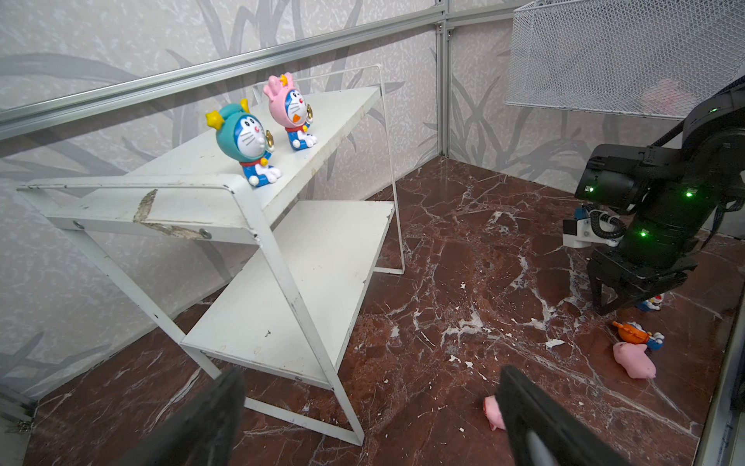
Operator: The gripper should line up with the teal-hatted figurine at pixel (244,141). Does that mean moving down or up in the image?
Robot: up
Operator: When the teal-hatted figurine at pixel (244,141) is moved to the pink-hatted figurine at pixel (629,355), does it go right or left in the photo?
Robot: right
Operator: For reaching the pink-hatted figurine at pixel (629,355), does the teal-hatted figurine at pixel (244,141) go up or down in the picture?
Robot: down
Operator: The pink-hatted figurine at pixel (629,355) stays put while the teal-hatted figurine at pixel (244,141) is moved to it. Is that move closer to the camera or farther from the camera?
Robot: farther
